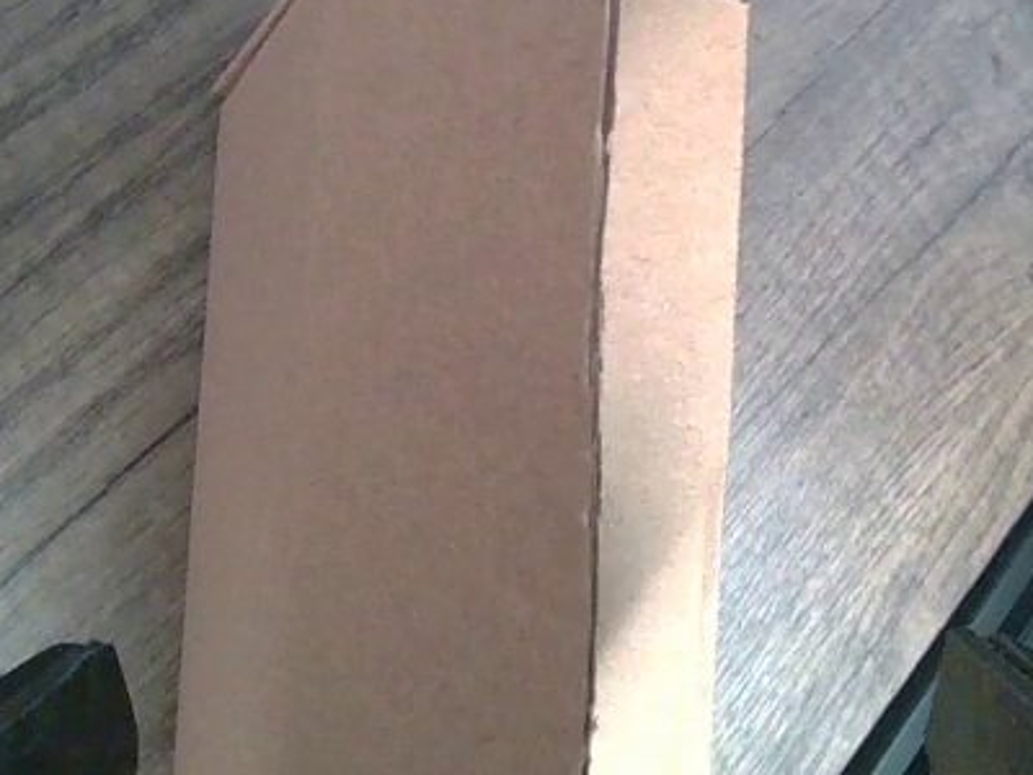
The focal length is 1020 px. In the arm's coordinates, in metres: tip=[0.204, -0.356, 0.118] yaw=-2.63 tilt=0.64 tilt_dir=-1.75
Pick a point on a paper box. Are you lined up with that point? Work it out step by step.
Paper box: pixel (445, 706)
Spot straight below the gripper: (285, 530)
Offset right in the image ≈ -0.012 m (as if seen from straight overhead; perspective puts the point's pixel right of the landing spot)
Offset up in the image ≈ 0.003 m
Image right, in the arm's axes = (cos(yaw), sin(yaw)) = (cos(-2.63), sin(-2.63)) = (-0.872, -0.490)
Image up, in the arm's axes = (-sin(yaw), cos(yaw)) = (0.490, -0.872)
Move = offset right × image right + offset up × image up = -0.012 × (-0.872, -0.490) + 0.003 × (0.490, -0.872) = (0.012, 0.003) m
New position = tip + move = (0.204, -0.356) + (0.012, 0.003) = (0.216, -0.353) m
Distance to move = √(0.012² + 0.003²) = 0.012 m
Lined up (within 0.02 m)? 0.012 < 0.02, so yes
